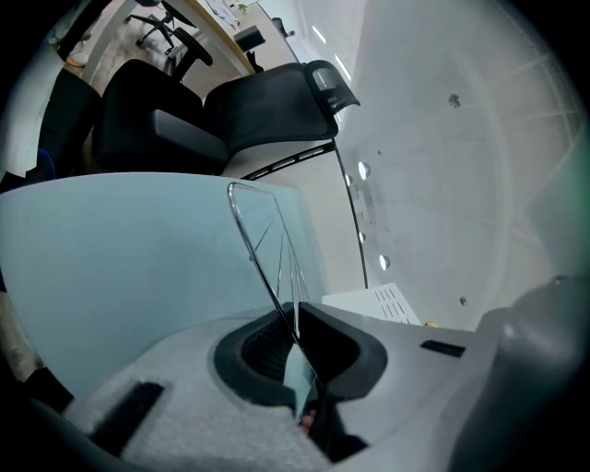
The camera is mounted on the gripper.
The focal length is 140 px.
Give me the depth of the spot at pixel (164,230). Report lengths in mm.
Roughly 82 mm
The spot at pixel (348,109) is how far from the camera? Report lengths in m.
Roughly 2.783 m
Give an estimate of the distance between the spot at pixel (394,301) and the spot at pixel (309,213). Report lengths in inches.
Roughly 22.3 in
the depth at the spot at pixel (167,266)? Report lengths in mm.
Roughly 78 mm
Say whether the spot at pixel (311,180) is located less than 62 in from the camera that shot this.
Yes
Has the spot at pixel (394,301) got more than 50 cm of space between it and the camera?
No
